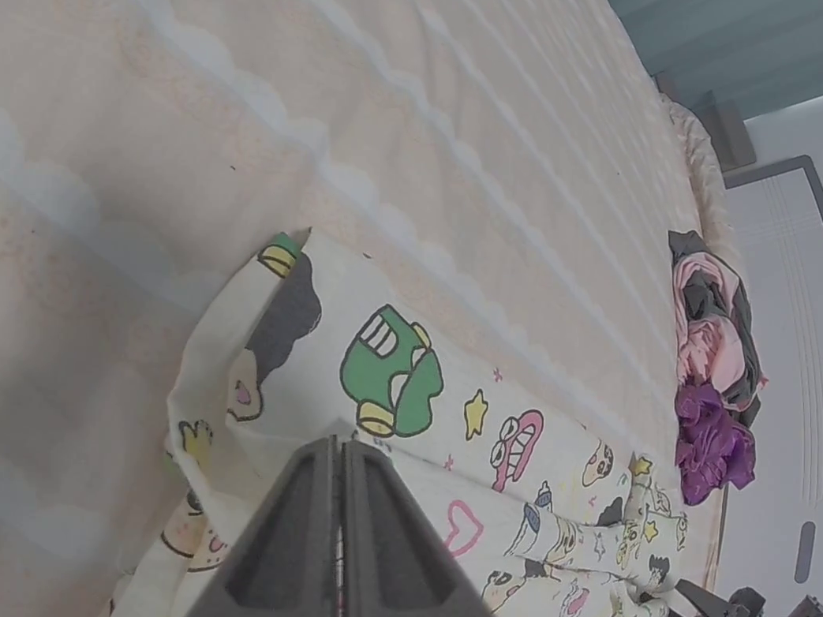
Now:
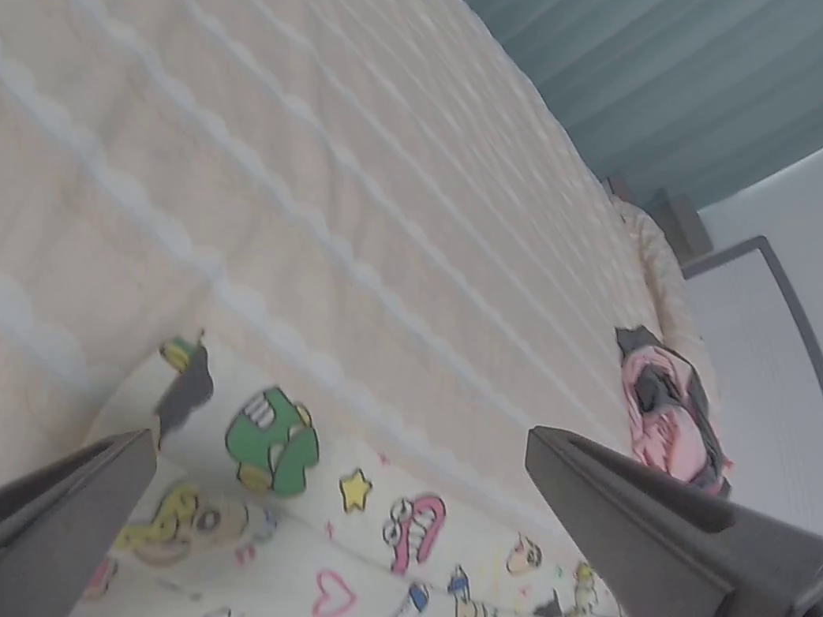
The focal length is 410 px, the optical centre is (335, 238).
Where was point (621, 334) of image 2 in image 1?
[673, 237]
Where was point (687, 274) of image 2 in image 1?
[728, 184]
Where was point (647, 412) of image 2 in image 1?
[694, 319]
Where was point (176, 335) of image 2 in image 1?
[279, 230]
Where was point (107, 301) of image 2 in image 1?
[195, 188]
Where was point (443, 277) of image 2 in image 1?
[533, 163]
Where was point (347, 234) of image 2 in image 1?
[446, 109]
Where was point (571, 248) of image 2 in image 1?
[633, 144]
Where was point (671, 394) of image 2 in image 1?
[718, 304]
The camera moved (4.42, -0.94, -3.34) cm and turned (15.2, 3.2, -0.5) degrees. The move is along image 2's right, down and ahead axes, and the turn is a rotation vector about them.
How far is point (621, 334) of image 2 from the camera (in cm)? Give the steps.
Same point in image 1: (673, 237)
Lens distortion: too large to triangulate
Estimated depth: about 64.4 cm
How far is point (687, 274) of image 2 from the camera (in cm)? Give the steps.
Same point in image 1: (728, 184)
Lens distortion: too large to triangulate
Estimated depth: about 126.3 cm
